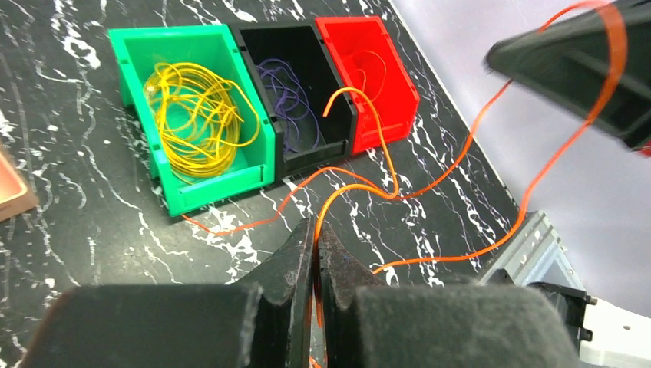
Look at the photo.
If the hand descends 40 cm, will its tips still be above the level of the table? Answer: No.
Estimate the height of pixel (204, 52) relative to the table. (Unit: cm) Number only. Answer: 5.4
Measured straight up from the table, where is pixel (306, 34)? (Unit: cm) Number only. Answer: 6.7
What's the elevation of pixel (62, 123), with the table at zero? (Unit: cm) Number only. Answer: 0.0
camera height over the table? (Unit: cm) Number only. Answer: 38.8
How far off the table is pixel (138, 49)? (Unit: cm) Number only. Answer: 6.7
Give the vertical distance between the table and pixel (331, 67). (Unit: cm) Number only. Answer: 7.9
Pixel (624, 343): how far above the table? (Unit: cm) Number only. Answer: 18.5
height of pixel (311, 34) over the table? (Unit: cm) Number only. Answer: 7.4
